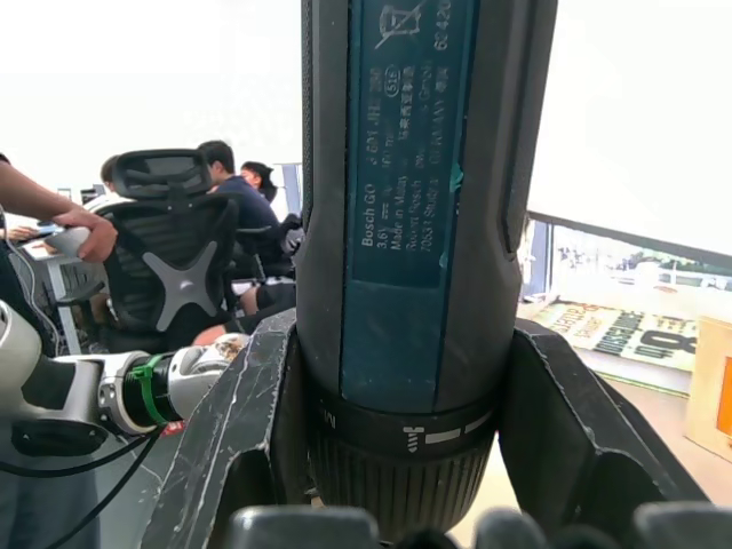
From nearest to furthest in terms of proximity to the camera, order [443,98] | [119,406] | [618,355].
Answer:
[443,98]
[119,406]
[618,355]

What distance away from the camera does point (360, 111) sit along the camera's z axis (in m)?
0.06

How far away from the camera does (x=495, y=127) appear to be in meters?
0.06

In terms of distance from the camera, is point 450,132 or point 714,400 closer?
point 450,132

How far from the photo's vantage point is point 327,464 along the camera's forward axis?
8.2 cm

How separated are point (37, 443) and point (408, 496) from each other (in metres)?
0.37

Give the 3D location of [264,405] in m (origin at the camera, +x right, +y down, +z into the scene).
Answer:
(-0.014, 0.018, 0.062)

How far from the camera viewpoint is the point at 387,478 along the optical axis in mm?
78

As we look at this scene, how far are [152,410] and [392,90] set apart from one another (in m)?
0.36

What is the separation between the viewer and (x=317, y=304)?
2.78 inches

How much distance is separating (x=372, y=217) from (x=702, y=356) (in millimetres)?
469

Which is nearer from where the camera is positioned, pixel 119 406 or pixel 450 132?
pixel 450 132

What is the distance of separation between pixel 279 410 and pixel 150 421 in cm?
34.4

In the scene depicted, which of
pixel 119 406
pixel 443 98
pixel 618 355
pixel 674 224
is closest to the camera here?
pixel 443 98

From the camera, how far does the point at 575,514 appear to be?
0.06 m

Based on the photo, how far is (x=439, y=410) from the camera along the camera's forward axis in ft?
0.24

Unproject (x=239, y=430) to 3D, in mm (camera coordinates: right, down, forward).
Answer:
(-17, 21, 59)

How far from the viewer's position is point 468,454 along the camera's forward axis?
7.9 cm

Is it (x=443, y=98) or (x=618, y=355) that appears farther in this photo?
(x=618, y=355)

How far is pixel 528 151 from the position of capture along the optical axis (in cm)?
6.5

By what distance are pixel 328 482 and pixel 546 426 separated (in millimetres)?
41

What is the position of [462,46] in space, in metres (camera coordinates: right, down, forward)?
(0.012, -0.029, 0.057)

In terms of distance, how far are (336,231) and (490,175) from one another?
0.90 inches
